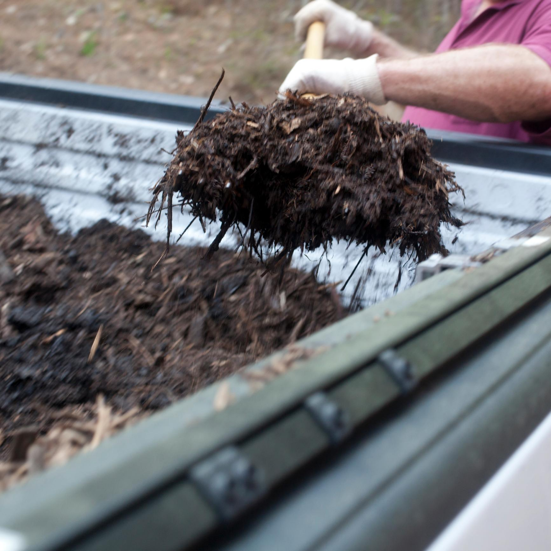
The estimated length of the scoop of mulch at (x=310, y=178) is 361 millimeters.
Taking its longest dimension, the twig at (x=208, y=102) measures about 87 millimeters.
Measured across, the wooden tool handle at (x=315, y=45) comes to 30 millimeters.
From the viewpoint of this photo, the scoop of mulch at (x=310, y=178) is 1060 millimeters away.
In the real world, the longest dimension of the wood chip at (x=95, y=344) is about 55 millimeters.
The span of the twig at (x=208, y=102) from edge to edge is 5 millimeters.
